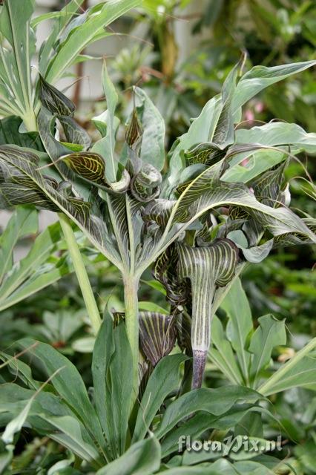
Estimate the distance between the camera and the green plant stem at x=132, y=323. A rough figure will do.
83 cm
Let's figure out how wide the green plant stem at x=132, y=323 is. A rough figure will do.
1 cm
